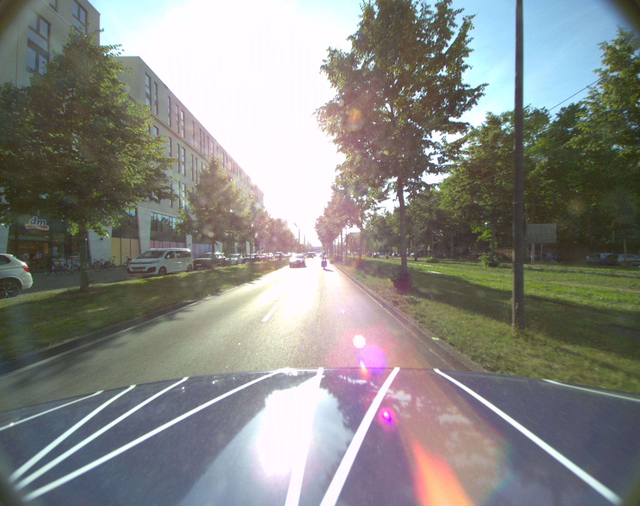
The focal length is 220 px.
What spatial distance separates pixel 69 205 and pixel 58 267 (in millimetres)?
13716

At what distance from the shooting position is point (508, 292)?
27.3 feet

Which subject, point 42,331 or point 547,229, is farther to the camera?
point 547,229

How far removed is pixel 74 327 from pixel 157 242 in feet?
98.6

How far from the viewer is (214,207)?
668 inches

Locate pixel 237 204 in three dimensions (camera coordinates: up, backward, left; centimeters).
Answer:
(404, -1802, 672)

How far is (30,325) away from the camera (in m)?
5.34

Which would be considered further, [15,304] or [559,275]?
[559,275]

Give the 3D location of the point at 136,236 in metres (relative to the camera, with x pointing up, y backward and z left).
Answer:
(2.28, -26.76, 22.01)

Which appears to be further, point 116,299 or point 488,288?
point 488,288

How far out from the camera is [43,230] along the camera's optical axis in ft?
58.1

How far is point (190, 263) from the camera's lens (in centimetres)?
1814

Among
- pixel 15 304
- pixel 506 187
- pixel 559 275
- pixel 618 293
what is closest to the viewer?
pixel 15 304

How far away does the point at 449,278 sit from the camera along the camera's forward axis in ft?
41.9

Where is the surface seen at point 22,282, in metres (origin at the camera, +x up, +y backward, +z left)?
(-0.96, -7.99, 10.63)

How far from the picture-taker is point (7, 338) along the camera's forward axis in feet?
14.0

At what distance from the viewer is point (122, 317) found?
19.1 feet

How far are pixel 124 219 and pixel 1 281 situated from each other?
3.88 m

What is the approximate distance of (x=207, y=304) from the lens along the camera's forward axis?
7963 mm

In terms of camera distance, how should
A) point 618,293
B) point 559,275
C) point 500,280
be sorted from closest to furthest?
point 618,293 < point 500,280 < point 559,275

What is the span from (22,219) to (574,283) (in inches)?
856

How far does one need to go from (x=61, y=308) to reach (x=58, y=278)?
12.8m

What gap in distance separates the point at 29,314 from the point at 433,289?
42.4ft
